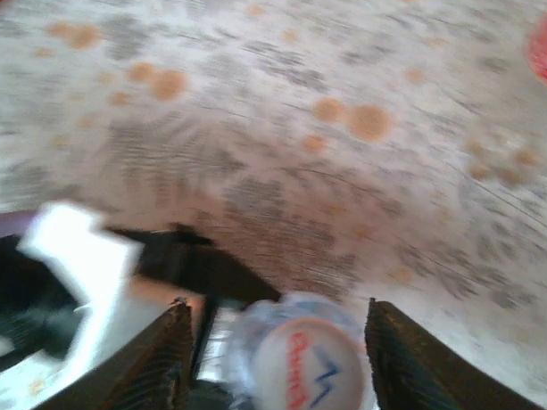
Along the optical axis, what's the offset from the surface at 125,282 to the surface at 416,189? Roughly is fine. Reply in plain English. The depth gap between the surface at 125,282 and the farther surface at 416,189 is 0.19 meters.
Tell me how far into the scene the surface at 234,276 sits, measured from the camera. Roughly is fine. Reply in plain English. The distance between the camera and the surface at 234,276 comes out to 0.16 meters.
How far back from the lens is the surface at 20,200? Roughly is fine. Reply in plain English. The range from the camera to the surface at 20,200 is 0.35 meters.
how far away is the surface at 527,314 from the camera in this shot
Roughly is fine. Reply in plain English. The surface at 527,314 appears at a camera distance of 0.25 meters.
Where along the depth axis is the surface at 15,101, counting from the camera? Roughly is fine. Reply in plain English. The distance between the lens and the surface at 15,101 is 0.40 meters.
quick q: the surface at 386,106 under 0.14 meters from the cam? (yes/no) no
